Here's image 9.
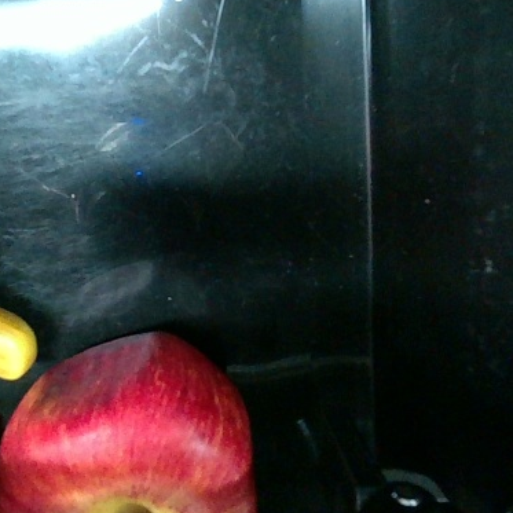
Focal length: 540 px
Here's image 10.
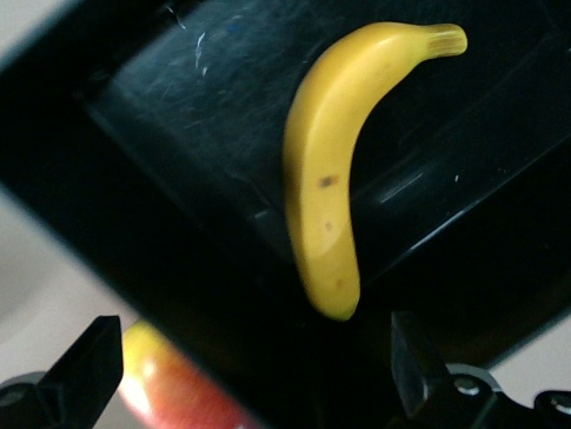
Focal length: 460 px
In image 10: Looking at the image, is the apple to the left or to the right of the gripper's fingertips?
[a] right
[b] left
[b] left
